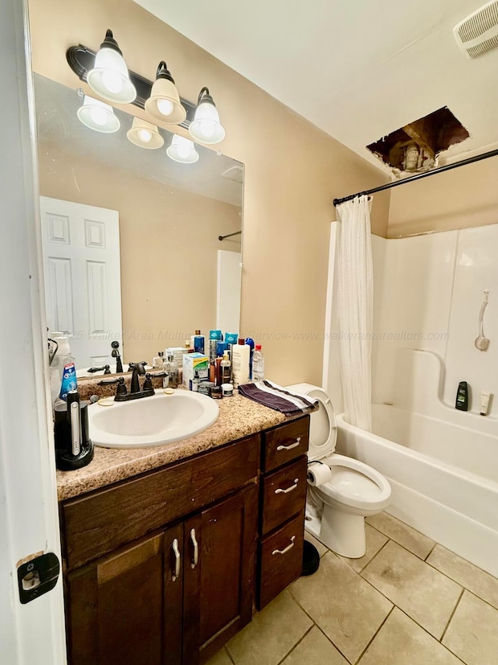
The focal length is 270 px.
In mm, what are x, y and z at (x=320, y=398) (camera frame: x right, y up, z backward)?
(433, -404, -1657)

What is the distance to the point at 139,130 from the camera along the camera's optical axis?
1114mm

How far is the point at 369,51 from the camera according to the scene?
1243 millimetres

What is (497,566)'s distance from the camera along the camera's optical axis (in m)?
1.33

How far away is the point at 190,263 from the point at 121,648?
4.32 ft

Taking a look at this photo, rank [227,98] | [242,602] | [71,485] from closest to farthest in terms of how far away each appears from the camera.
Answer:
1. [71,485]
2. [242,602]
3. [227,98]

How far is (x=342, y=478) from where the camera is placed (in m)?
1.58

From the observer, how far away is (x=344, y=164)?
193 cm

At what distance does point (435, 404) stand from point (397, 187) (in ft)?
6.09

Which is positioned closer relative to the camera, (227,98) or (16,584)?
(16,584)

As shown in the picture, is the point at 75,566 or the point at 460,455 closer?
the point at 75,566

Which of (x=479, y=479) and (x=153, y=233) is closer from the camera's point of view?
(x=153, y=233)

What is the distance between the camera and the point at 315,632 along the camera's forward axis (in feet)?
3.55

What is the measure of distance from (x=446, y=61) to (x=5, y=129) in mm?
1862

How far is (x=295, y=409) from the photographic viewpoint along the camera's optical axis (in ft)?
3.46

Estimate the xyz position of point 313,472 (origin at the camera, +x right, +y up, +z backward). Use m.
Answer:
(0.32, -0.69, -1.33)

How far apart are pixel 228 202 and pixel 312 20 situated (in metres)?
0.76

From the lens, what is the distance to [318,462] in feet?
4.65

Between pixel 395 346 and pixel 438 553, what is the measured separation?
56.8 inches

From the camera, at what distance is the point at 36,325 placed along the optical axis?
34cm

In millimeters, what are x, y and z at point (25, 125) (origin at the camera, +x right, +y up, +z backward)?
(-259, 238, -315)

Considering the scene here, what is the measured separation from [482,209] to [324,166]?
123 cm

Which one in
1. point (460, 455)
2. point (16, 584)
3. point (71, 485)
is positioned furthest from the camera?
point (460, 455)
